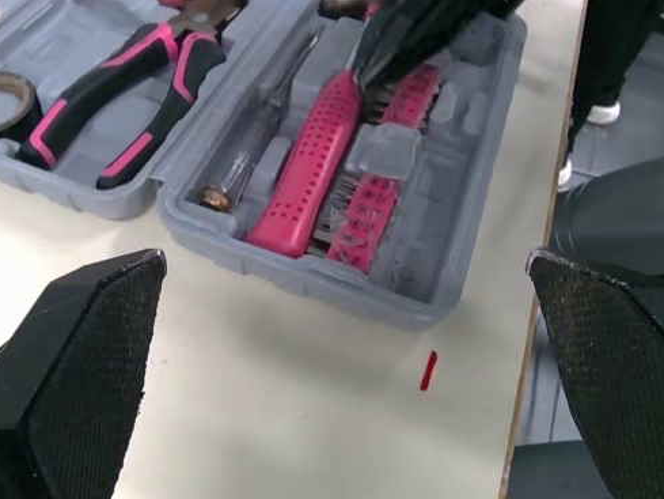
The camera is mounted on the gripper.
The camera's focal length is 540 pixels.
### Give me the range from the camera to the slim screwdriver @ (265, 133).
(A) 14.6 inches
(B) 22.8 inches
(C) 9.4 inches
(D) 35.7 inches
(C)

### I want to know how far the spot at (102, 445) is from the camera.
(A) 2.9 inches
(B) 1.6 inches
(A)

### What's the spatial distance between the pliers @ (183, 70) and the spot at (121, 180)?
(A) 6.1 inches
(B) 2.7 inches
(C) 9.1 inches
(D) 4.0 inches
(B)

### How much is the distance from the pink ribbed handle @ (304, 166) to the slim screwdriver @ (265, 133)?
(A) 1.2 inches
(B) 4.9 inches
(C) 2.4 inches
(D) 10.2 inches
(A)

